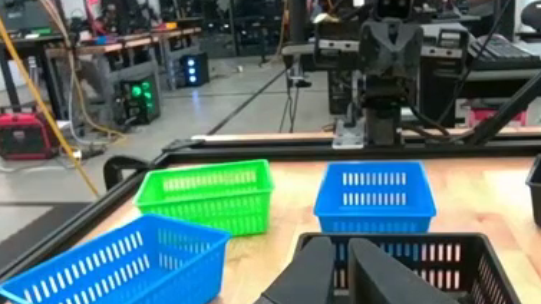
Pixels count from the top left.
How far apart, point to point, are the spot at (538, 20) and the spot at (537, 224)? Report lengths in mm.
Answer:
3353 mm.
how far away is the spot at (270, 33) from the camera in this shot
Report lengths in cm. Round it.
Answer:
496 cm.
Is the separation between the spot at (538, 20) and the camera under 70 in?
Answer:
No.
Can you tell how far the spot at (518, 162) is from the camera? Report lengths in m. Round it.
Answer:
0.67 m.
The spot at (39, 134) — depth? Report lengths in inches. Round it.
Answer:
160 in.
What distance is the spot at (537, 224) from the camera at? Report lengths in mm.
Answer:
472 mm.
